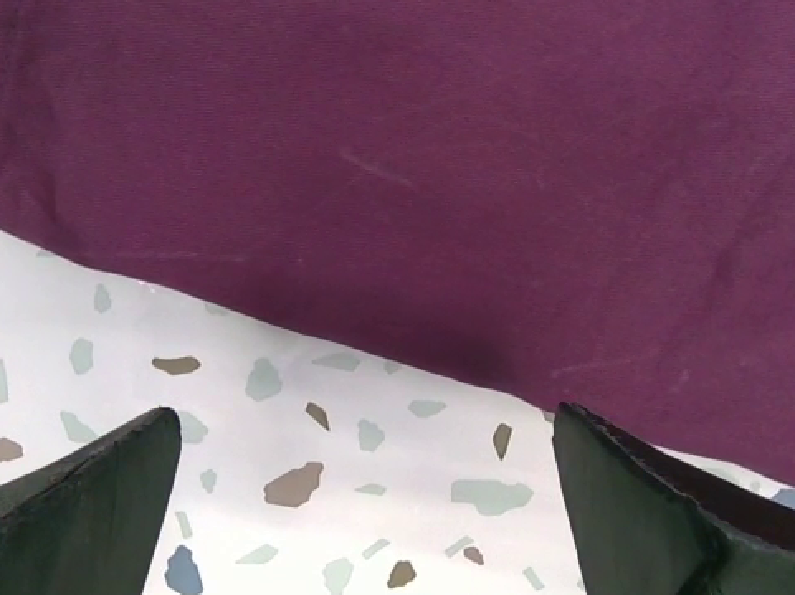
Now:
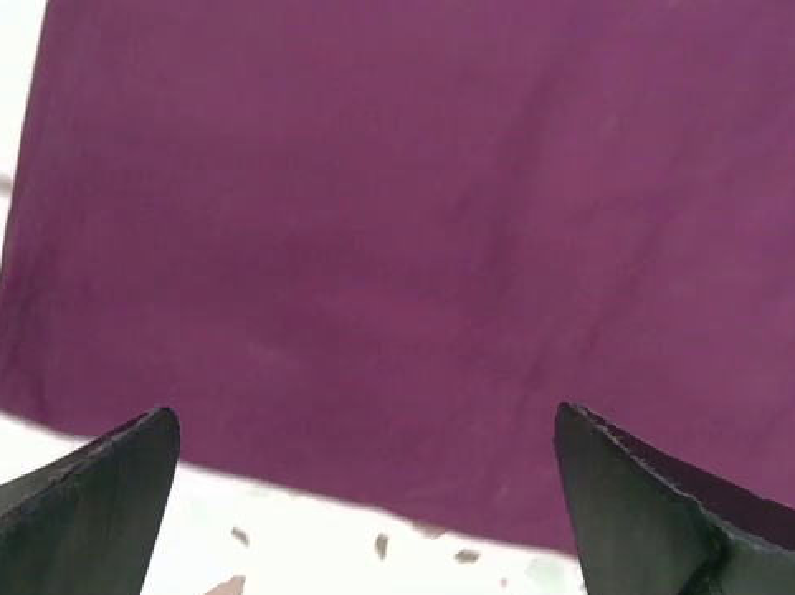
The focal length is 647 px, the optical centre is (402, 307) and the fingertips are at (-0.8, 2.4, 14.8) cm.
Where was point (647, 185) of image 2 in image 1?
out of view
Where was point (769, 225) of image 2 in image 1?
out of view
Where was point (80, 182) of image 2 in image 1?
out of view
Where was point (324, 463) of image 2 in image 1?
[436, 325]
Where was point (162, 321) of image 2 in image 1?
[217, 104]
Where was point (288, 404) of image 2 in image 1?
[391, 239]
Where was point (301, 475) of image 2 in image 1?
[400, 343]
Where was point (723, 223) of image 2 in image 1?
out of view
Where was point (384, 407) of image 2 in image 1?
[527, 251]
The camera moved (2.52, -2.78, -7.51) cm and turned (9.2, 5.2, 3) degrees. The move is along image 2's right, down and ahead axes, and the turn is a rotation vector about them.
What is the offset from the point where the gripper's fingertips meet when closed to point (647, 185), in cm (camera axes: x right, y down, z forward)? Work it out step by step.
In image 1: out of view, so can't triangulate
Estimated depth ~ 24.6 cm
Right of the camera = (x - centre x) * depth / focal length = (647 - 402) * 24.6 / 647 = 9.3 cm
Down from the camera = (y - centre y) * depth / focal length = (185 - 307) * 24.6 / 647 = -4.6 cm
Offset = (right, down, depth) - fingertips = (9.3, -4.6, 24.6) - (-0.8, 2.4, 14.8) = (10.1, -7.0, 9.8) cm
Between the fingers? no
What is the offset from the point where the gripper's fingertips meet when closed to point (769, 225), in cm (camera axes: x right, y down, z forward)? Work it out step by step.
In image 1: out of view, so can't triangulate
Estimated depth ~ 25.2 cm
Right of the camera ~ 14.5 cm
Down from the camera ~ -3.2 cm
Offset = (right, down, depth) - fingertips = (14.5, -3.2, 25.2) - (-0.8, 2.4, 14.8) = (15.3, -5.6, 10.4) cm
Between the fingers? no
